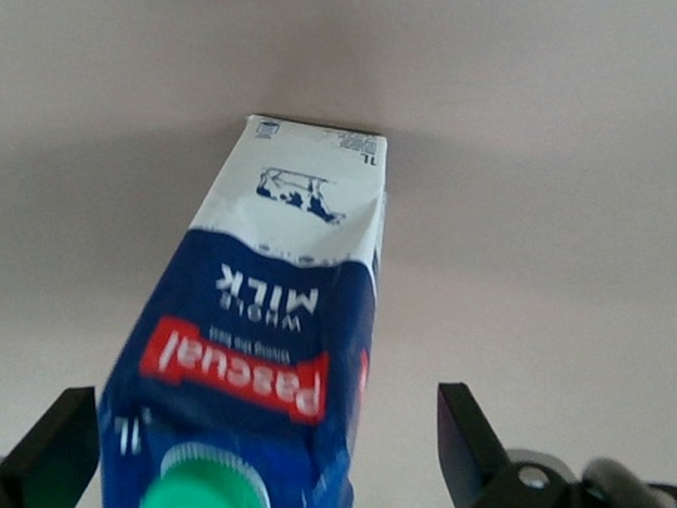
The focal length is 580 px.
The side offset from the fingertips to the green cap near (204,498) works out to 14 millimetres left.
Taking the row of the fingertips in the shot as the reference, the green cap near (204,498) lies below it.
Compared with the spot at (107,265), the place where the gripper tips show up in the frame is lower.
